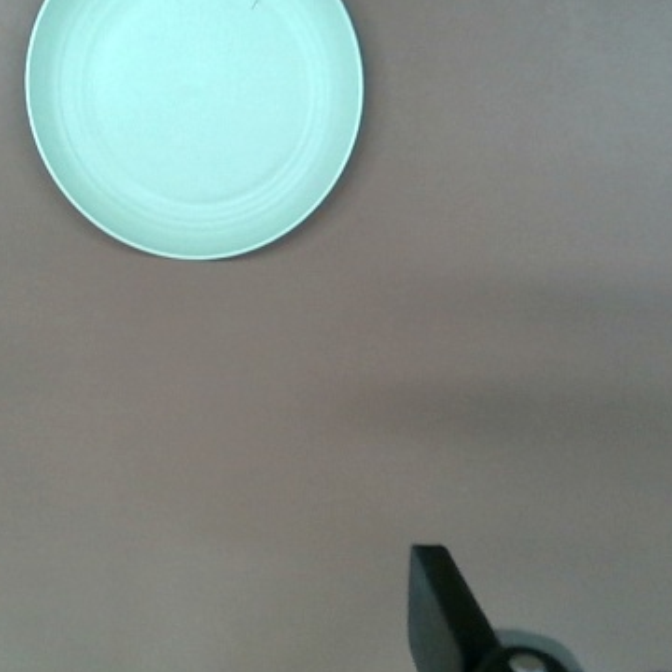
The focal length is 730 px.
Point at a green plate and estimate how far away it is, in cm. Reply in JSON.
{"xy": [196, 81], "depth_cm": 50.1}
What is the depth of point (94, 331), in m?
0.551
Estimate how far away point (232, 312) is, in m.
0.543
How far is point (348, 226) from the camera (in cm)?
52.5
